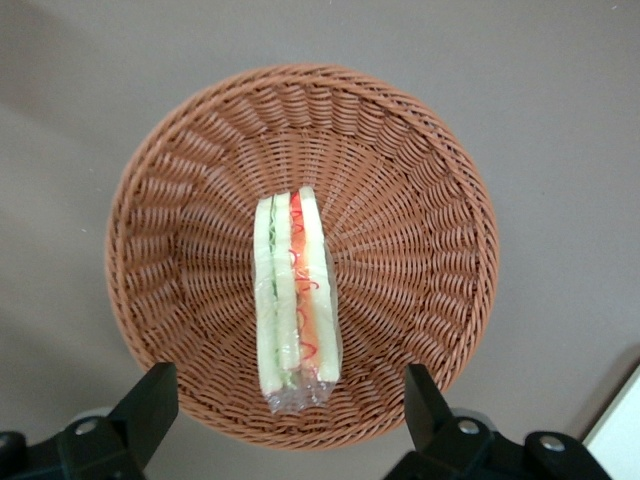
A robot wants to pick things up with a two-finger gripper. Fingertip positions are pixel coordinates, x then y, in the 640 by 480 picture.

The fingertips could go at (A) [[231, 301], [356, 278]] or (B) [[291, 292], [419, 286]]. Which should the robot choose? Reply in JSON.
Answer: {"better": "A", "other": "finger_hits_object"}

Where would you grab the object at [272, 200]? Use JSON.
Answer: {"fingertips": [[236, 307], [357, 303]]}

